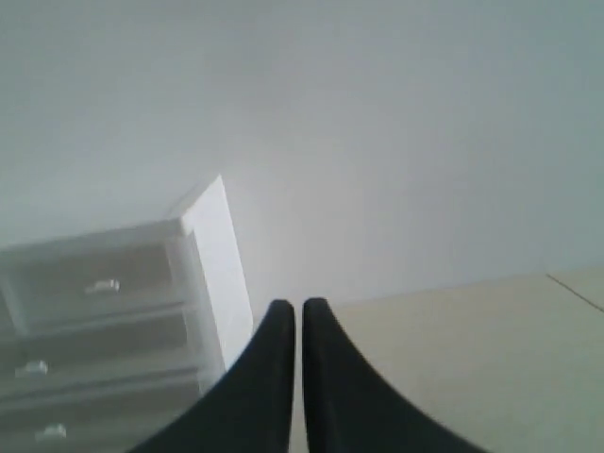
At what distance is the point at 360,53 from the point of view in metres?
0.632

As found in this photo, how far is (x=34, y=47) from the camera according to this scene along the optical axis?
61.7 centimetres

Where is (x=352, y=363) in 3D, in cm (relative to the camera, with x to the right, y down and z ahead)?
(0.9, 2.8, 8.5)

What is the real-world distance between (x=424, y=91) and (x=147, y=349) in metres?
0.480

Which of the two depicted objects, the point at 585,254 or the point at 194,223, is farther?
the point at 585,254

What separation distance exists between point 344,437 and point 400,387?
0.489m

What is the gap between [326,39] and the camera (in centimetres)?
62.6

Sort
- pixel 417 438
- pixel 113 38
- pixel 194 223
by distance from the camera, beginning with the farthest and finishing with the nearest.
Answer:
pixel 113 38
pixel 194 223
pixel 417 438

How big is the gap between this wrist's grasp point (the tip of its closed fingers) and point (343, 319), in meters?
0.590

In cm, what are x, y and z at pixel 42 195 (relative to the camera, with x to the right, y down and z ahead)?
(-36.7, -1.7, 67.0)

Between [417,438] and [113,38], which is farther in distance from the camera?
[113,38]

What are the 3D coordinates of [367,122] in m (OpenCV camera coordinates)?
(0.095, -0.121, 0.658)

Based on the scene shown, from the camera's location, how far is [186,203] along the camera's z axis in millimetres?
475

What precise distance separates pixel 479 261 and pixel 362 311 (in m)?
0.200

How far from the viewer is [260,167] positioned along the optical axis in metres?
0.670

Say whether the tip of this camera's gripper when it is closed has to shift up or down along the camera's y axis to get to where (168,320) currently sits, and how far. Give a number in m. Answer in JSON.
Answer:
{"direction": "down", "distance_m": 0.080}

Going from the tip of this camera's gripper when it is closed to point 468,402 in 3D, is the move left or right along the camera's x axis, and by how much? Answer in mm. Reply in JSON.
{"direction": "right", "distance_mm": 168}

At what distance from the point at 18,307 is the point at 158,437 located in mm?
459

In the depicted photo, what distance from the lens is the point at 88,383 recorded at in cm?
47.0

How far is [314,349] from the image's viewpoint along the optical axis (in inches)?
3.56

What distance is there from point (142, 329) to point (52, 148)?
335 mm

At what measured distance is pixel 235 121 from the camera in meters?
0.651

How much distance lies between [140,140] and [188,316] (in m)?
0.302

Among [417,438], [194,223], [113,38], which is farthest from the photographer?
[113,38]

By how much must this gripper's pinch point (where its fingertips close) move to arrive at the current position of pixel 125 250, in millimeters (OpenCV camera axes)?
(-162, 8, 315)

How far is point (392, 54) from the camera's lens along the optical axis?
24.95 inches

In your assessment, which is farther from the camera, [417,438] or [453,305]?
[453,305]
